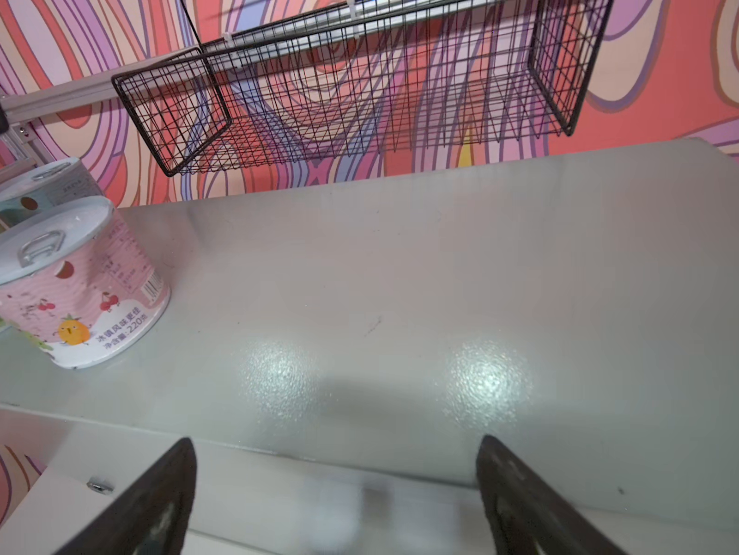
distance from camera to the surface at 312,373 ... 13.8 centimeters
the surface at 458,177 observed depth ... 24.3 centimeters
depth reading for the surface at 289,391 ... 13.4 centimeters
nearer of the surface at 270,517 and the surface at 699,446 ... the surface at 699,446
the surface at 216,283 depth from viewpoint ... 19.6 centimeters
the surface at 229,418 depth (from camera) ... 12.7 centimeters
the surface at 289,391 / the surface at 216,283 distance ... 10.1 centimeters
